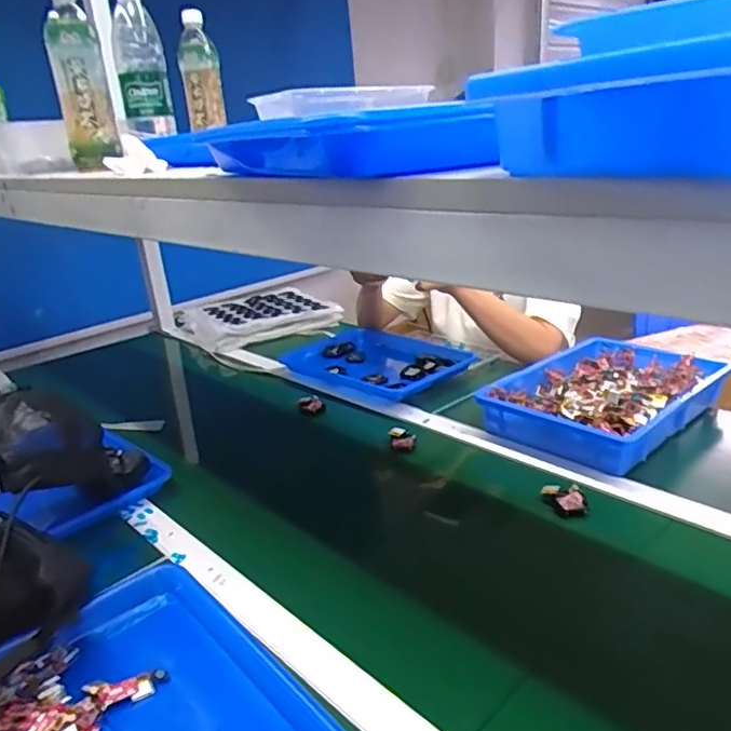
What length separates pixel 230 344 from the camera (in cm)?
132.4

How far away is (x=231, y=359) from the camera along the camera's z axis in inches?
53.34

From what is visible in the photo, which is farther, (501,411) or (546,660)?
(546,660)

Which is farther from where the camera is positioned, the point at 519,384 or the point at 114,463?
the point at 519,384

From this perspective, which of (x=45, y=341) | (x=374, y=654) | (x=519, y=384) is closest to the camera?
(x=519, y=384)

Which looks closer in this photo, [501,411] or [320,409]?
[501,411]

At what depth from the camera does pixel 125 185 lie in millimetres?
547

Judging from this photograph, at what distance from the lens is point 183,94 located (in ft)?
3.07

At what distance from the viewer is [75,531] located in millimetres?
738

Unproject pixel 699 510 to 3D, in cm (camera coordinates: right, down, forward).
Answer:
(37.3, 16.2, 68.0)

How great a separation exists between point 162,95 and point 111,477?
1.651 feet

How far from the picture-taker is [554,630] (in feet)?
4.22

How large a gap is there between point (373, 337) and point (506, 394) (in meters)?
0.43

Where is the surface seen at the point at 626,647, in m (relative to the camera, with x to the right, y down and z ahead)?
(0.526, 0.568, 1.217)

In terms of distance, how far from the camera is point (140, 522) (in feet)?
2.53

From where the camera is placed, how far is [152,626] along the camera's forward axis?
1.994ft

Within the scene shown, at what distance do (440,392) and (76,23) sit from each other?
2.369ft

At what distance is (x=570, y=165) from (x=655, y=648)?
1.23 m

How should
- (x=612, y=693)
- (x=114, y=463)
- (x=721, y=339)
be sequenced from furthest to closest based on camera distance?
(x=721, y=339), (x=612, y=693), (x=114, y=463)

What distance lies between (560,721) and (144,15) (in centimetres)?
91.0

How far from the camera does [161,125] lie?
80.3 centimetres

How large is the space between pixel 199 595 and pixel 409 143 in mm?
531

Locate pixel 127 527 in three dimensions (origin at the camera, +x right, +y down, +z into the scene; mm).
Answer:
(-295, 202, 758)
